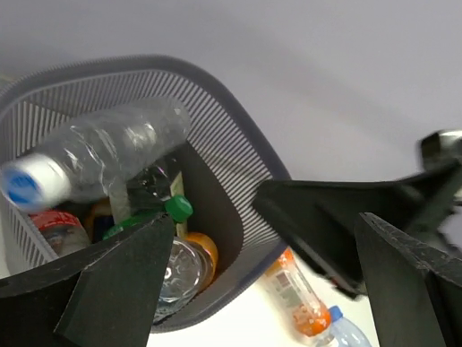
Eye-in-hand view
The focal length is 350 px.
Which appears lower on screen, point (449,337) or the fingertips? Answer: Point (449,337).
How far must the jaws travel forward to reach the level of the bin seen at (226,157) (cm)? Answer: About 21.7 cm.
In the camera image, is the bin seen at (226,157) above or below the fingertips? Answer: Above.
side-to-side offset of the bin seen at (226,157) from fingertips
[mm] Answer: 55 mm to the left.
